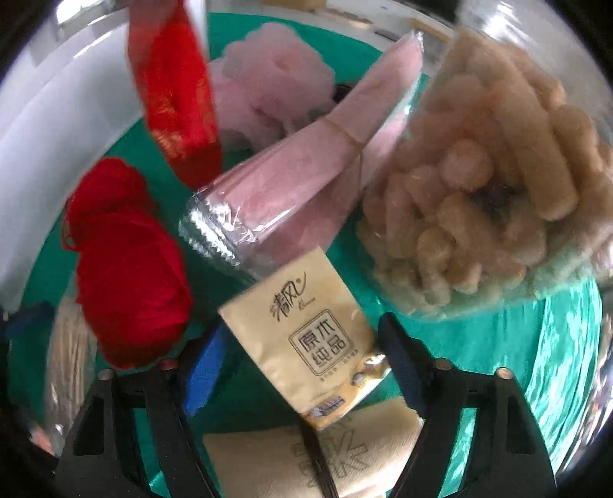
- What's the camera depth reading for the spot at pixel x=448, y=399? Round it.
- 0.05 m
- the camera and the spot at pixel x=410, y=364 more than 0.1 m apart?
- no
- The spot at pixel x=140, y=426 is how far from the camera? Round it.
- 0.09 m
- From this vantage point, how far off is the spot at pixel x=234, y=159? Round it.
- 0.14 m
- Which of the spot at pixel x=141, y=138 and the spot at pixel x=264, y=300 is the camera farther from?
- the spot at pixel x=141, y=138
